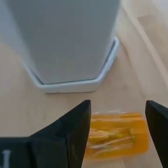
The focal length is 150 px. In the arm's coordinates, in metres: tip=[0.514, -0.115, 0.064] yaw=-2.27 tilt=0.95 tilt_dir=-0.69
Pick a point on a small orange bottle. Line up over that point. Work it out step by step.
Small orange bottle: pixel (118, 133)
Where the gripper would land: (116, 121)
Gap right in the image ~ 0.001 m
Gap up in the image ~ -0.009 m
Image right, in the arm's axes = (cos(yaw), sin(yaw)) = (cos(-2.27), sin(-2.27)) = (-0.644, -0.765)
Image up, in the arm's axes = (-sin(yaw), cos(yaw)) = (0.765, -0.644)
Move = gap right * image right + gap up * image up = 0.001 * (-0.644, -0.765) + (-0.009) * (0.765, -0.644) = (-0.008, 0.005) m
New position = tip + move = (0.514, -0.115) + (-0.008, 0.005) = (0.506, -0.110) m
Length of the move = sqrt((-0.008)**2 + 0.005**2) = 0.009 m
Already lined up (within 0.02 m)? 0.009 < 0.02, so yes
